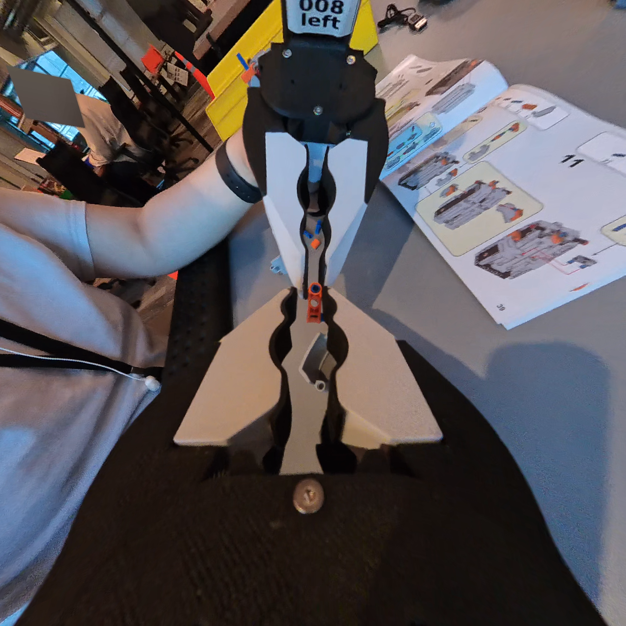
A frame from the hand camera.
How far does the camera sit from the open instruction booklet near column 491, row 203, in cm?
It's about 19.1 cm away.
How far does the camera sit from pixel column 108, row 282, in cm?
It's about 291.9 cm away.
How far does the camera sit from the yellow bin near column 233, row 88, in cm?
It's about 39.3 cm away.
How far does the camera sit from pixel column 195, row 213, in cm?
It's about 32.8 cm away.
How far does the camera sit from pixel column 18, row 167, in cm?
It's about 441.0 cm away.
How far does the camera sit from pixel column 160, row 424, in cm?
It's about 6.7 cm away.
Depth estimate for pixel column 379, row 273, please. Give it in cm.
Roughly 22.1 cm.
